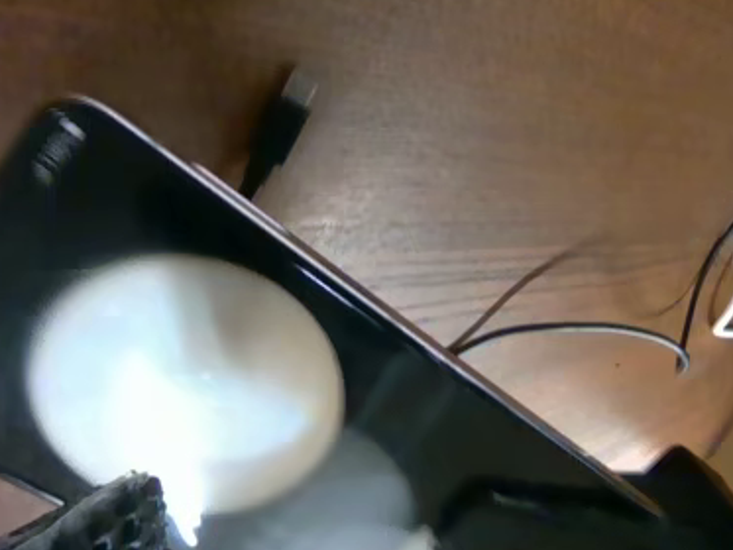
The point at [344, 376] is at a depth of 125 mm.
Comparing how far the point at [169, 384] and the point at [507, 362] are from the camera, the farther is the point at [507, 362].
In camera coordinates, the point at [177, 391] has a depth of 126 mm.
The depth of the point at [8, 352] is 123 mm.
